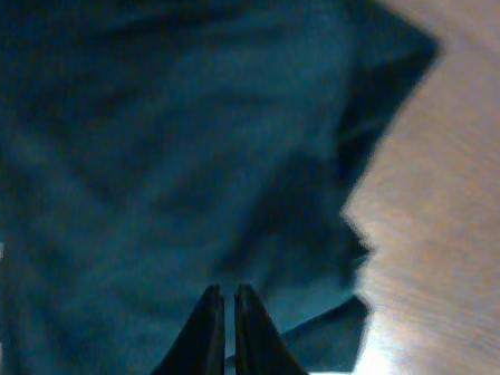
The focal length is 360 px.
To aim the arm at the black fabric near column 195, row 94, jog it two centimetres to the left and three centimetres up.
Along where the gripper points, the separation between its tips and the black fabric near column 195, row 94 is ten centimetres.
